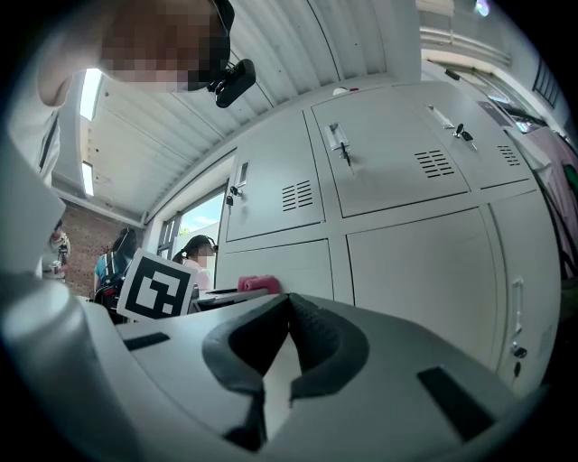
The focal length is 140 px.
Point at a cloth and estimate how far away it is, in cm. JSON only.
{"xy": [256, 285], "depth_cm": 20.4}
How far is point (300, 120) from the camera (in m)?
0.372
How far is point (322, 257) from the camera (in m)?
0.223
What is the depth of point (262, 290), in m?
0.198
